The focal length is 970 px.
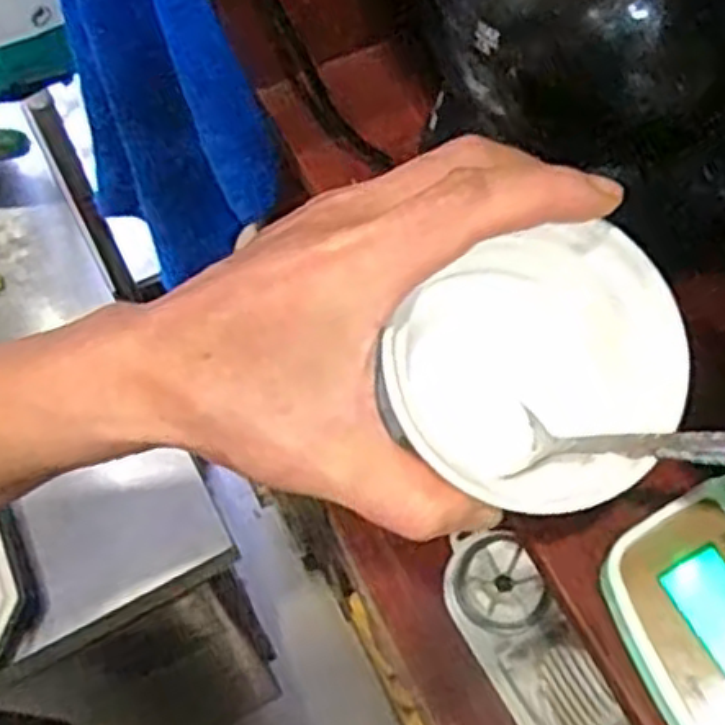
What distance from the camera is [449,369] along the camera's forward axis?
0.348 meters

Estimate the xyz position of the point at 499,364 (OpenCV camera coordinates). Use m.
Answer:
(0.051, 0.001, 0.355)

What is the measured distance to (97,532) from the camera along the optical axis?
79.4 cm

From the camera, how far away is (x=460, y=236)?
10.54 inches

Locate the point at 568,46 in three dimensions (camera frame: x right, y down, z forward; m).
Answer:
(0.077, -0.118, 0.356)

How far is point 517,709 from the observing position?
2.221ft

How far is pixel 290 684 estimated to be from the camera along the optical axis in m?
1.481

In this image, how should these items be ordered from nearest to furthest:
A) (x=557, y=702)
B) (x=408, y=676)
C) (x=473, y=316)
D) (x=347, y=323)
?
(x=347, y=323) → (x=473, y=316) → (x=557, y=702) → (x=408, y=676)

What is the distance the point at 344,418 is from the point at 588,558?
0.539 ft

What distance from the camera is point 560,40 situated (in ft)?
1.164

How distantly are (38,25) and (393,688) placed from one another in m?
1.043

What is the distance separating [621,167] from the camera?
39.2cm

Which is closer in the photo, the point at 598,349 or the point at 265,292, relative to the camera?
the point at 265,292

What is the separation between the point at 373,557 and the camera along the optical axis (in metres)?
1.365

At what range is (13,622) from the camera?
2.455 feet

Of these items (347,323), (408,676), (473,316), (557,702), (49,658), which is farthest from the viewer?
(408,676)

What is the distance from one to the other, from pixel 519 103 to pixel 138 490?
548mm

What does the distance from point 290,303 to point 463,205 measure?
2.23 inches

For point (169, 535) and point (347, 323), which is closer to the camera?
point (347, 323)

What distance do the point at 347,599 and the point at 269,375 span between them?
1.143 m

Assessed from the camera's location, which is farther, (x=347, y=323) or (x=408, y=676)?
(x=408, y=676)

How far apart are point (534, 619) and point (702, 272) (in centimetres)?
36.6

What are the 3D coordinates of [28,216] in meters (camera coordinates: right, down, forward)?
(-0.325, -0.143, 0.962)
